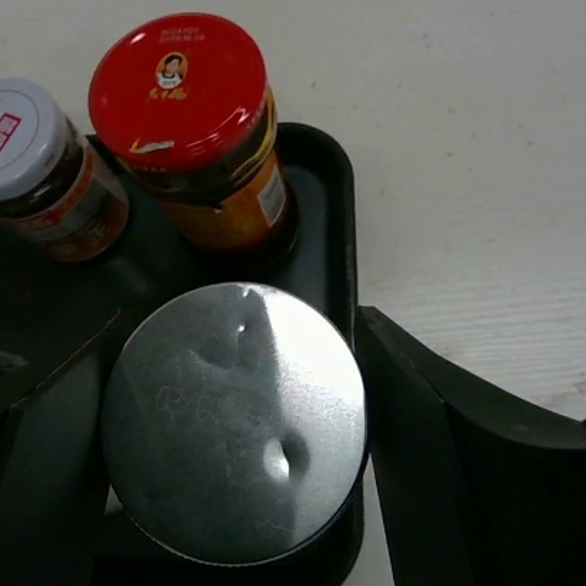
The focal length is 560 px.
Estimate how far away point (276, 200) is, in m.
0.260
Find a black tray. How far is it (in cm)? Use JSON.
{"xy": [33, 308], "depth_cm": 32.6}
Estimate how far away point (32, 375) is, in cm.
9.8
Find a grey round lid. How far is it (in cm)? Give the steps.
Location: (233, 419)
Opposite edges: (103, 423), (365, 423)
Apparent size = 365 − 103 = 262 px
True size ≈ 5.0 cm
Depth = focal length × true size ÷ apparent size = 560 × 5.0 ÷ 262 = 10.7 cm
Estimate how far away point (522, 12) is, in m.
0.352
